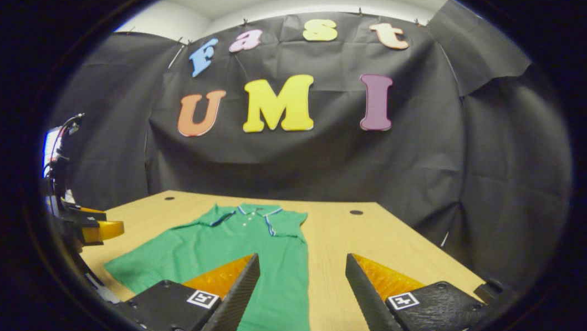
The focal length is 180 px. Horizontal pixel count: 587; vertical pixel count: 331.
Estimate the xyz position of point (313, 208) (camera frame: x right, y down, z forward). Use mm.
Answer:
(81, 199, 703)

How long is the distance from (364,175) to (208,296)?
2.658ft

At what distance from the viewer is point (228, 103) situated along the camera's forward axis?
0.876 m

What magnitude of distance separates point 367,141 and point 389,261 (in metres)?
0.605

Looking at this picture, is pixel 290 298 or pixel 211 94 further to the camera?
pixel 211 94

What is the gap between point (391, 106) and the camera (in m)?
0.682

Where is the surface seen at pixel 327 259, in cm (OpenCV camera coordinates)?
(7.1, 22.8, 32.9)

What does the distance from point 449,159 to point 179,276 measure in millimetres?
1022

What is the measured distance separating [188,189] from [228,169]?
0.321m

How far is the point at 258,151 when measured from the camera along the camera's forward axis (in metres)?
0.846

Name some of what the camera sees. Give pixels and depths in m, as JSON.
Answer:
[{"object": "green shirt", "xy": [274, 271], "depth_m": 0.282}]

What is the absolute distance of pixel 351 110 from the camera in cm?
73.7

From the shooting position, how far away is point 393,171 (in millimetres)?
727

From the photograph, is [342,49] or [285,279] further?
[342,49]

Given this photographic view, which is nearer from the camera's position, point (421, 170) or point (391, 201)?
point (421, 170)

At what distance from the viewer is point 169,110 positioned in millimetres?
896

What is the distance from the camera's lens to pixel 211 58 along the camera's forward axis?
904 mm

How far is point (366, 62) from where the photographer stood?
27.76 inches
